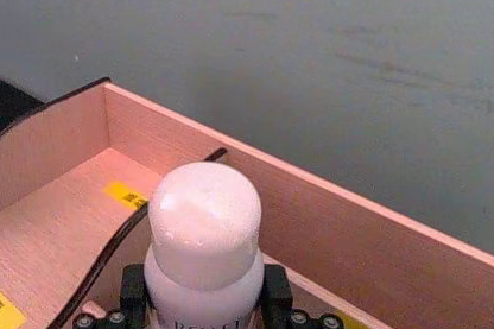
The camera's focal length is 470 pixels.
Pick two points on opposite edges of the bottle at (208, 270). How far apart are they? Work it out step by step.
Physical size ≈ 3.7 cm
Endpoints: (144, 270), (263, 270)
Apparent size = 263 - 144 = 119 px
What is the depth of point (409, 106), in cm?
28.9
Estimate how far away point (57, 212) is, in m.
0.297
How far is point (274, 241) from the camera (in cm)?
27.7
